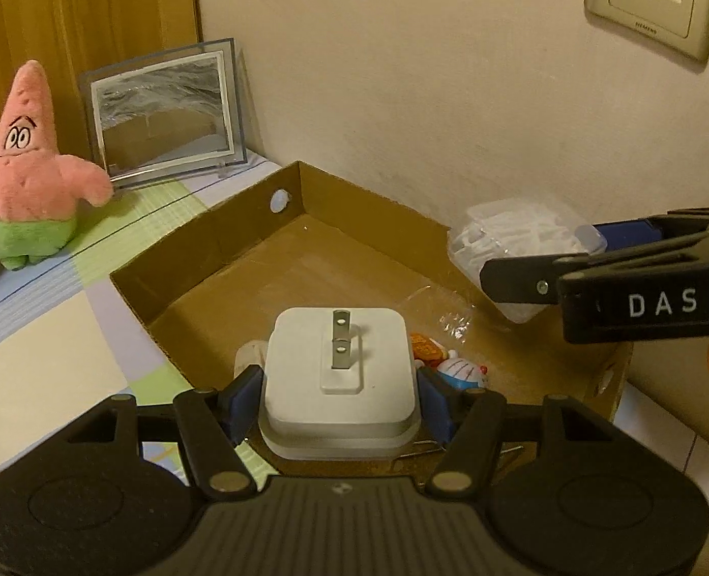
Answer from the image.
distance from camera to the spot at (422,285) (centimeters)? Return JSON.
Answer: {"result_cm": 33}
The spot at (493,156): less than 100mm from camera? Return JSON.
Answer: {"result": false}
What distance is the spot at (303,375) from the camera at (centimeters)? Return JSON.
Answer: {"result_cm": 13}
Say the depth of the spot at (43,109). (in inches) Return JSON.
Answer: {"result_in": 12}
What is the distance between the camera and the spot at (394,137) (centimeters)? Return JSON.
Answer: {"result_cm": 33}
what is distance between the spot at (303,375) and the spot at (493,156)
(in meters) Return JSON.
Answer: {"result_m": 0.23}
